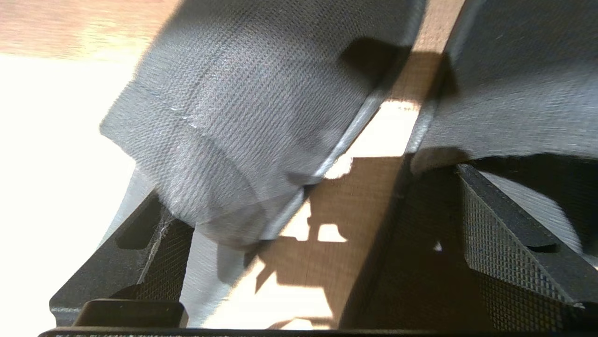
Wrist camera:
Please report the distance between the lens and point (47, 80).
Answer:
Around 174 mm.
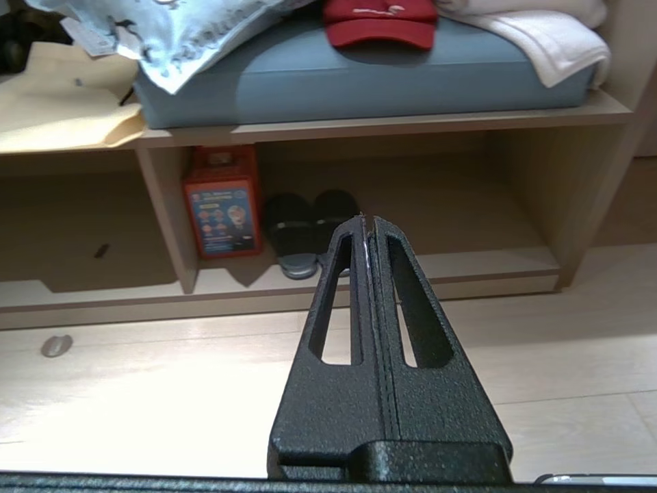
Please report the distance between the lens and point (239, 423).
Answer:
Around 782 mm.
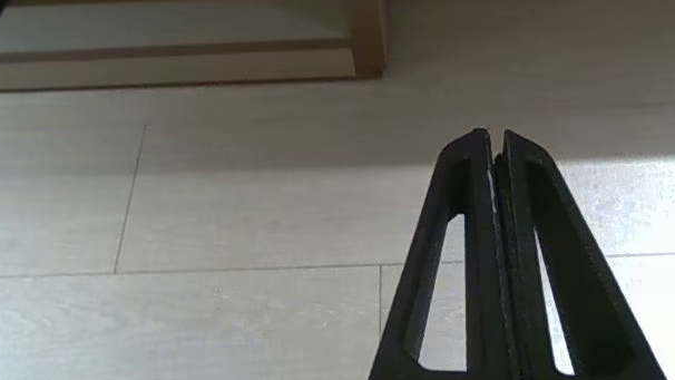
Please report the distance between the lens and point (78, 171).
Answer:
Around 893 mm.
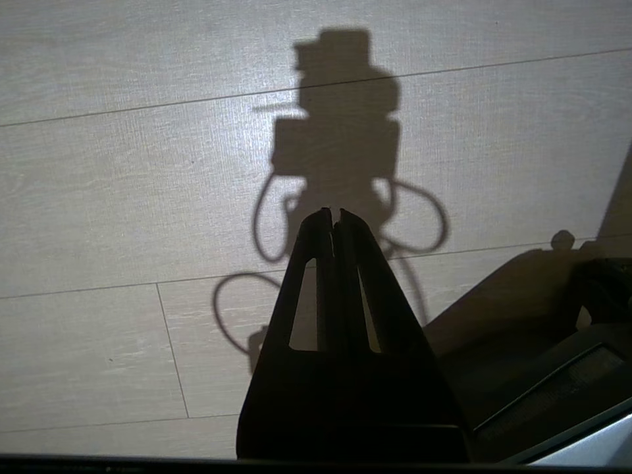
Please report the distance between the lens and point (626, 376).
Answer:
Around 285 mm.
